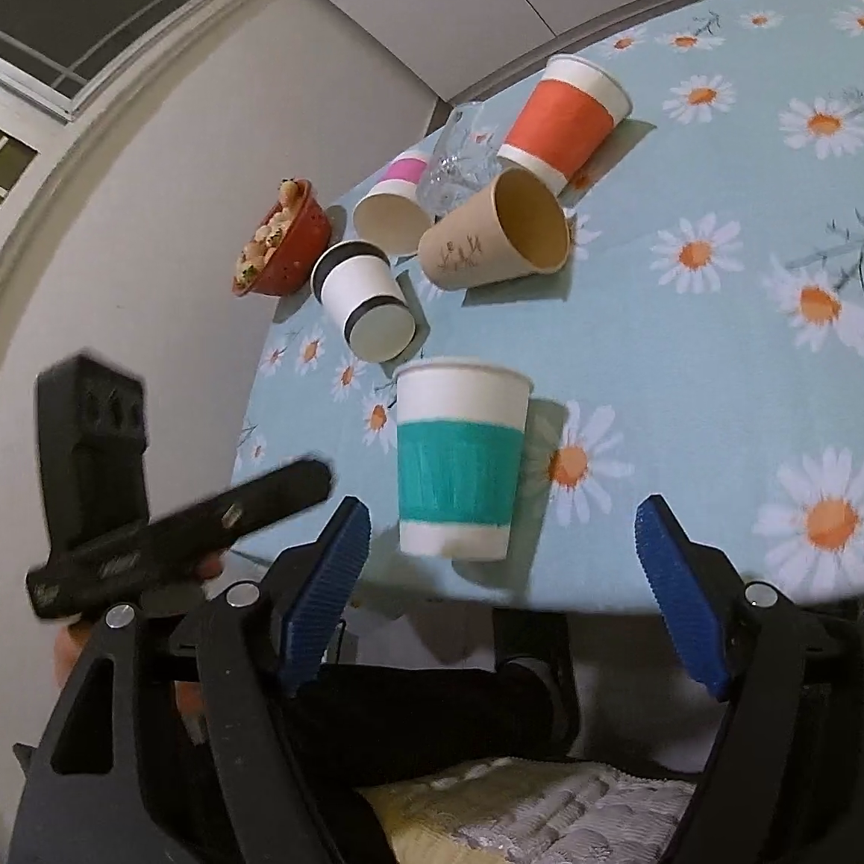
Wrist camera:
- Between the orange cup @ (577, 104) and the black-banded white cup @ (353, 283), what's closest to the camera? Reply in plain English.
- Looking at the orange cup @ (577, 104) and the black-banded white cup @ (353, 283), the camera sits closer to the orange cup.
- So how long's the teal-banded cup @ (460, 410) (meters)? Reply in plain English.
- The overall length of the teal-banded cup @ (460, 410) works out to 0.092 m.
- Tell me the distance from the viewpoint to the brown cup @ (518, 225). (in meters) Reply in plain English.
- By my estimate, the brown cup @ (518, 225) is 0.278 m from the camera.
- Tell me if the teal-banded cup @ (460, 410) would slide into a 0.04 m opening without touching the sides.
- No
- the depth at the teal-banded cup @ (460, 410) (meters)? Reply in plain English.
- By my estimate, the teal-banded cup @ (460, 410) is 0.211 m from the camera.
